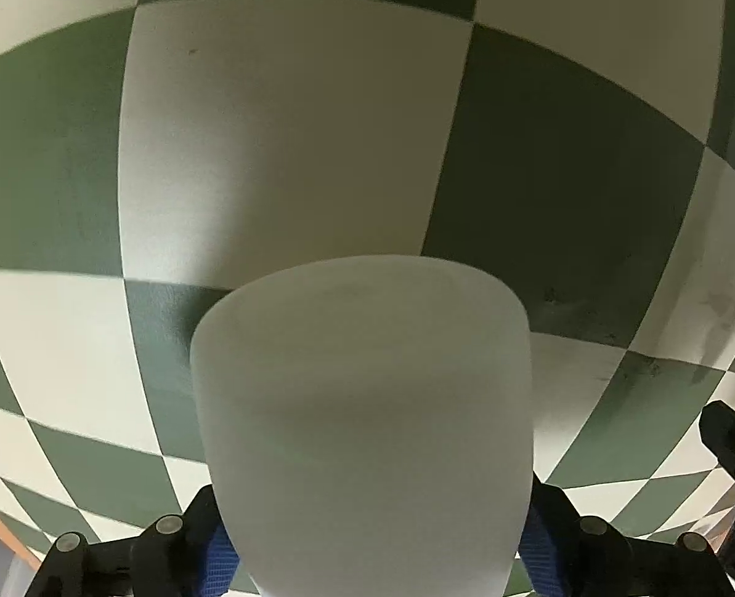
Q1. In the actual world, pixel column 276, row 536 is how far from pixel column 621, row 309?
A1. 13.7 cm

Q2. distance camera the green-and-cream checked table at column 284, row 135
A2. 9.7 cm

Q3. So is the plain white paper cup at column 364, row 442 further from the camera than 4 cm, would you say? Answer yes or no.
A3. yes

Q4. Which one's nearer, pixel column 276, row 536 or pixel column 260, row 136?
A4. pixel column 276, row 536

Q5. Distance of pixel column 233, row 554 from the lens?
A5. 8.2 cm

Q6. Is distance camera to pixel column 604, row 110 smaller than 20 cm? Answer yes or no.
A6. yes

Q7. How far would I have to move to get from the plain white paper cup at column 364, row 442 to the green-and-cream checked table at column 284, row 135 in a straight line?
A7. 8.2 cm

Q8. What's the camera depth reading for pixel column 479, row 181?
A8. 10.2 cm

